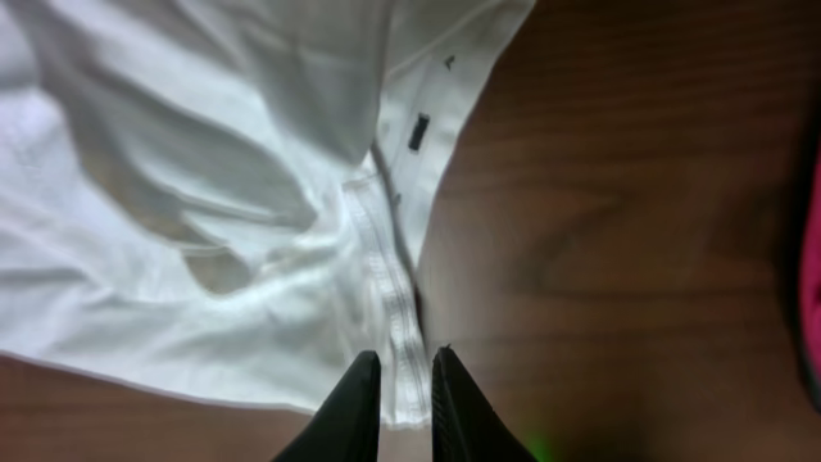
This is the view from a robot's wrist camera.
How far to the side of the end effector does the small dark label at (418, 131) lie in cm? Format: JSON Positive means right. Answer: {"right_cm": 0.4}
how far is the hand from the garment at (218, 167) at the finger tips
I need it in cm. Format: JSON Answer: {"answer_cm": 11.6}
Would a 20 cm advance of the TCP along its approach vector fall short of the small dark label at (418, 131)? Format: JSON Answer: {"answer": false}
